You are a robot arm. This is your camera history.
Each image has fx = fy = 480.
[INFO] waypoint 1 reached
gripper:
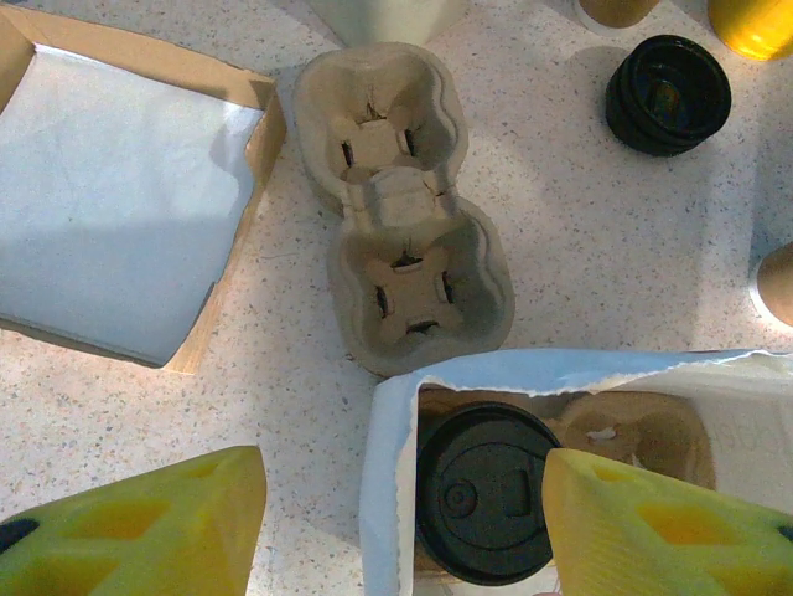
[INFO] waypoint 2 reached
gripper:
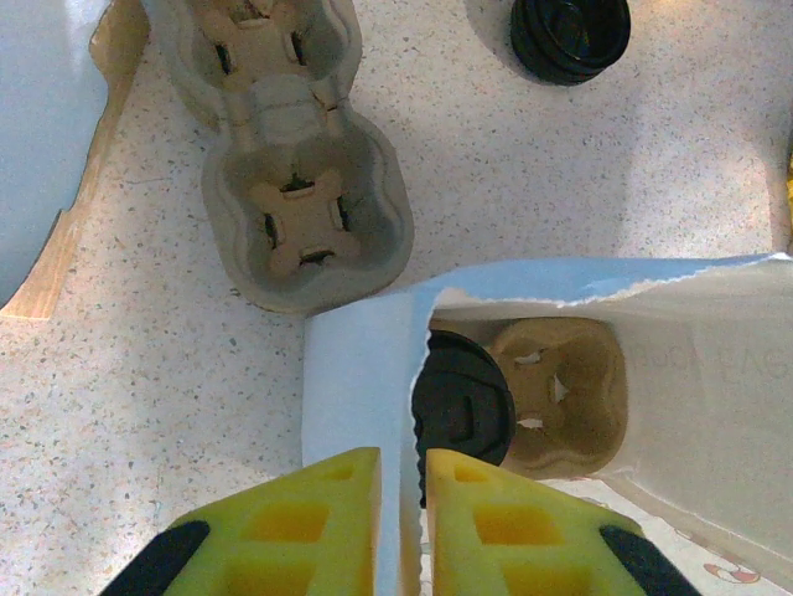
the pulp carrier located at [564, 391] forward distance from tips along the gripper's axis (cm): 17.5
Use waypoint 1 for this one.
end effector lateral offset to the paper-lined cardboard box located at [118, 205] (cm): 21.2 to the left
